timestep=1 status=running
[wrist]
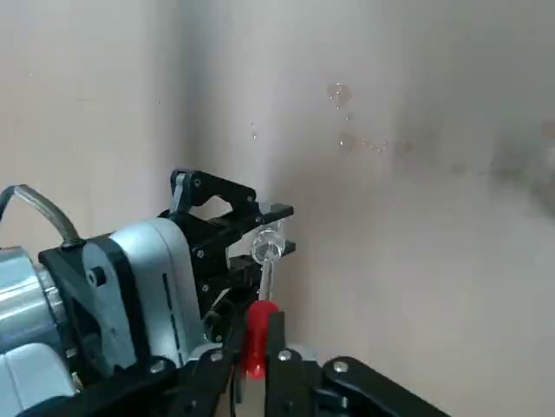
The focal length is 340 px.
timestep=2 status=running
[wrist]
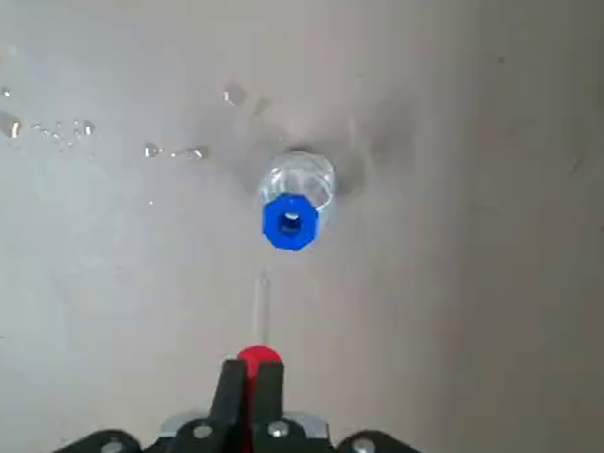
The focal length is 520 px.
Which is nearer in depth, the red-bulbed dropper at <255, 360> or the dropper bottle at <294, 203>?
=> The red-bulbed dropper sits closer.
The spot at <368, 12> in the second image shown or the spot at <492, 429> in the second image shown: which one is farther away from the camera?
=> The spot at <492, 429> in the second image shown is further.
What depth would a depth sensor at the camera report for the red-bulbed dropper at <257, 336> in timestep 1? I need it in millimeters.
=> About 141mm.
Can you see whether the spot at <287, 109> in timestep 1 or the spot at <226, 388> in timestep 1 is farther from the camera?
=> The spot at <287, 109> in timestep 1, by depth.
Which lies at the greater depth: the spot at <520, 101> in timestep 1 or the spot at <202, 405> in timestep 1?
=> That would be the spot at <520, 101> in timestep 1.
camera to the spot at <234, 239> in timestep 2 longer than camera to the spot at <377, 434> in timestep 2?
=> Yes.
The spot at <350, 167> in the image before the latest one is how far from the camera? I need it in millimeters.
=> The spot at <350, 167> in the image before the latest one sits about 405mm away.
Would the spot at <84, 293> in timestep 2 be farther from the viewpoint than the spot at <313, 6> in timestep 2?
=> Yes.
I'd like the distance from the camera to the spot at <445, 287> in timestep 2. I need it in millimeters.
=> Looks like 436mm.
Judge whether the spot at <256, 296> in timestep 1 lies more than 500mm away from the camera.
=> No.
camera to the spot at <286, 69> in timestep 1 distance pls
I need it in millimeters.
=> Close to 416mm.
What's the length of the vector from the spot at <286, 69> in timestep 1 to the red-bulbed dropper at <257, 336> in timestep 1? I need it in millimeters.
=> I'd say 358mm.
